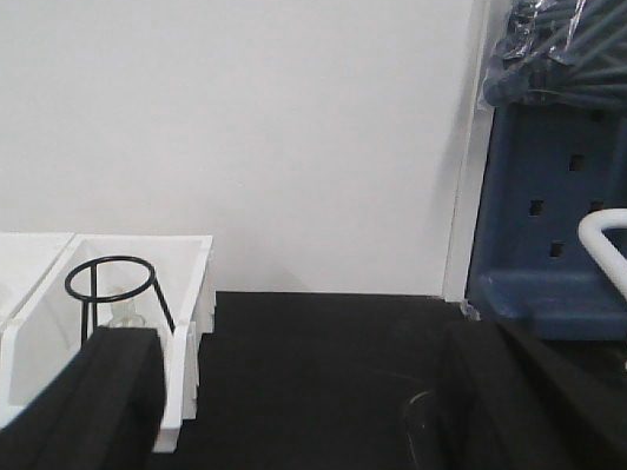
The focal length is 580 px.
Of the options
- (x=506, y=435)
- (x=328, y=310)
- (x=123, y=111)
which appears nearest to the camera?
(x=506, y=435)

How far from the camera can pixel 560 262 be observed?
71.7 cm

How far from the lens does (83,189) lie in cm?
70.0

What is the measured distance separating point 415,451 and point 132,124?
459mm

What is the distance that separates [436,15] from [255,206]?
0.30m

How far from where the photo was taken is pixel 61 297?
0.59 meters

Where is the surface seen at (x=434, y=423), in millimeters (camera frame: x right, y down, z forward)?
(115, 180, 571)

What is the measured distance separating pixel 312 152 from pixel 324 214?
0.271 ft

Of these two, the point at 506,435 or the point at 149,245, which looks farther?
the point at 149,245

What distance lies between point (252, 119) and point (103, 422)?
609 mm

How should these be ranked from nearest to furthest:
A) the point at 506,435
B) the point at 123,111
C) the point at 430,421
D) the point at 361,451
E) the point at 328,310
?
the point at 506,435, the point at 361,451, the point at 430,421, the point at 123,111, the point at 328,310

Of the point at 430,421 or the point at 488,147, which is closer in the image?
the point at 430,421

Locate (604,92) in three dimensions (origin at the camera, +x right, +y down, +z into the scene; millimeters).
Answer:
(281, -139, 569)

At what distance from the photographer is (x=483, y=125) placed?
659 mm

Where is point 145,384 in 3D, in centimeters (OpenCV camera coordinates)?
(-2.8, 2.5, 9.7)

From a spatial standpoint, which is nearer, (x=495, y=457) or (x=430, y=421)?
(x=495, y=457)

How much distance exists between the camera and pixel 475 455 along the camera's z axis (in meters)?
0.09

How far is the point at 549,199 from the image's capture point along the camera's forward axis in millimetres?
680

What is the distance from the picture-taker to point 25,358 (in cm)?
51.0

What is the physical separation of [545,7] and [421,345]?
37.6cm

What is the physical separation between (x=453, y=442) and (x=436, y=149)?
0.61 meters

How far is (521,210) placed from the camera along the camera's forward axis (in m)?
0.69

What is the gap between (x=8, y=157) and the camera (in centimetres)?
68.0
